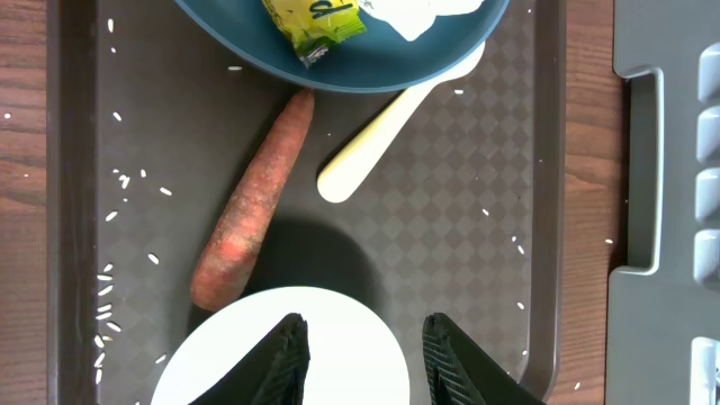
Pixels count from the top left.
Depth check: is the spot at (587, 179) in front of the spot at (420, 106) from the camera's point of view? No.
Please tell me the depth of the spot at (674, 386) as seen from the camera. Measure in cm. Leave out the unit. 25.0
I'd like the distance from the camera to the spot at (545, 215). Measure in cm. Leave out the unit. 26.5
camera to the spot at (290, 357) distance pls
Measure in cm. Leave out the unit. 8.0
Give me the direct distance from the spot at (290, 357) to the spot at (331, 162). Measure in cm. Leave out the unit. 14.7
What's the camera depth reading for the spot at (460, 173)? Measure in cm. Leave out the unit. 24.8
the camera and the spot at (331, 162) less than 8.8 cm apart? No.
How far is the spot at (545, 215) located from the spot at (674, 386)? Measure in cm. Leave out the unit. 14.5
